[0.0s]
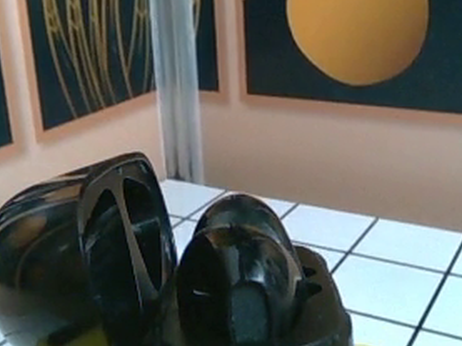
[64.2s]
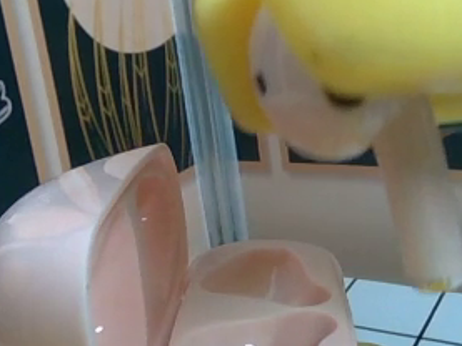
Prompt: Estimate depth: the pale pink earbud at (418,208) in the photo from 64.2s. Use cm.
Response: 6.2 centimetres

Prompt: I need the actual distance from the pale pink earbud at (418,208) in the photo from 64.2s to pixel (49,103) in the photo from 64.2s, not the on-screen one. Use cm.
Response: 63.5 centimetres

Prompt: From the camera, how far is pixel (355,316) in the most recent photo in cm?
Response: 67.6 centimetres

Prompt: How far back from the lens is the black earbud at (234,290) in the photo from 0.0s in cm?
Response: 6.5 centimetres

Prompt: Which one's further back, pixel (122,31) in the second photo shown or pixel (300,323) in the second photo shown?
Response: pixel (122,31) in the second photo shown

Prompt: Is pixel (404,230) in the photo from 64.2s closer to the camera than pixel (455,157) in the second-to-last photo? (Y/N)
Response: Y

